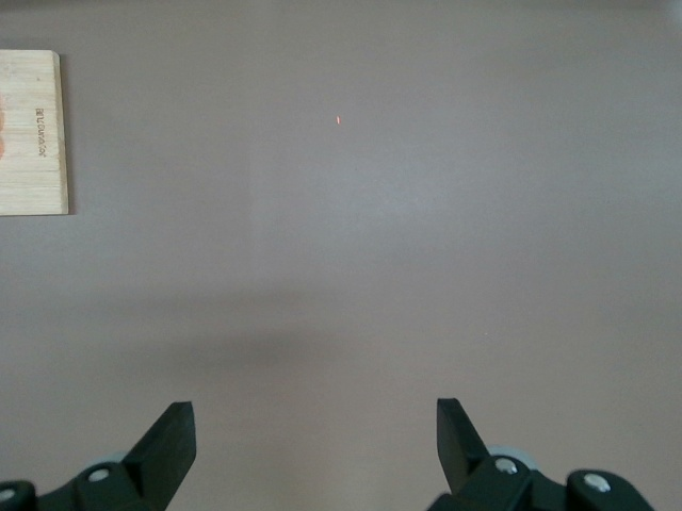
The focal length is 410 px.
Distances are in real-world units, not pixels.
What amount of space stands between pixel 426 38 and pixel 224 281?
1.626ft

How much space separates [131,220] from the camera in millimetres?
640

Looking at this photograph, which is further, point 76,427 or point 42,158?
point 76,427

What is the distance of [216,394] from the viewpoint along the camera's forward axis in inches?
26.10

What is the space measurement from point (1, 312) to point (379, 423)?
24.65 inches

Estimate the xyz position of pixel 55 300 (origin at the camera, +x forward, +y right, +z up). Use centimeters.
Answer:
(64.3, -45.3, -6.9)

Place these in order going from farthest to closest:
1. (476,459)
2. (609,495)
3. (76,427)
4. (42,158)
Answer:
(76,427)
(42,158)
(476,459)
(609,495)

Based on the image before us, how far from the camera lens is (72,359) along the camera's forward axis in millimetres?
651

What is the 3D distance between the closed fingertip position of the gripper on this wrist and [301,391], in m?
0.53

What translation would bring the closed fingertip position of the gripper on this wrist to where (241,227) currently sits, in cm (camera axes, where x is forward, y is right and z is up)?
(48.3, -15.0, 10.7)

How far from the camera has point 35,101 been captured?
0.61m

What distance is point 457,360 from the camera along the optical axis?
2.212ft

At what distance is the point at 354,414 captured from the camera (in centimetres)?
67.4

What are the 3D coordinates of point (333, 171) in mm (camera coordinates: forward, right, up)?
(647, -17, 134)

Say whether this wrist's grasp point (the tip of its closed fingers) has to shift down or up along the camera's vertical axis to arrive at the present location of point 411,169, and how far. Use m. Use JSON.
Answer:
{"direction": "up", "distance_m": 0.198}

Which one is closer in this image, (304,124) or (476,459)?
(476,459)

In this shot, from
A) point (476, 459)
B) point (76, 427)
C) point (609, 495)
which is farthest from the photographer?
point (76, 427)

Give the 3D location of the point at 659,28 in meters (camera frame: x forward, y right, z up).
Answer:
(0.651, 0.501, 0.364)

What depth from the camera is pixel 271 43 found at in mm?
631

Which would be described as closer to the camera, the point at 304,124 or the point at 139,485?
the point at 139,485

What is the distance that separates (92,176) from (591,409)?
89.6 cm

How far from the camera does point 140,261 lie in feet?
2.12

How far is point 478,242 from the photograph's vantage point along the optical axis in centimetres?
66.3

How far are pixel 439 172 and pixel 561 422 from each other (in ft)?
1.53

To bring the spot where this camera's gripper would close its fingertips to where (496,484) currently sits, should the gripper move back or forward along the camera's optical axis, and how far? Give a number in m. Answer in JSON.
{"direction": "back", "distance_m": 0.066}

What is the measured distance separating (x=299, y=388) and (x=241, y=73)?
19.83 inches

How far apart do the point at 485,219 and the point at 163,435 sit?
0.61m
